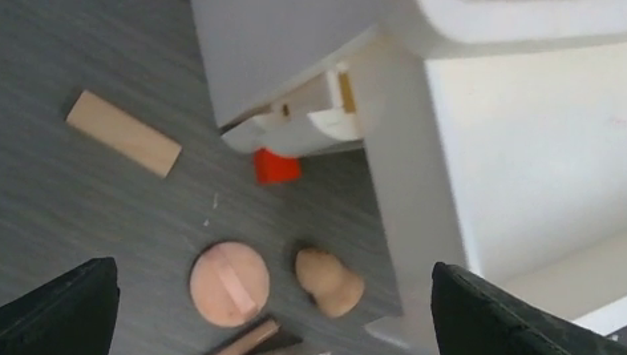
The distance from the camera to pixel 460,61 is 31.8 centimetres.
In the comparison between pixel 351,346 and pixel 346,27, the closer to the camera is pixel 346,27.
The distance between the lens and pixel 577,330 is 9.8 centimetres.
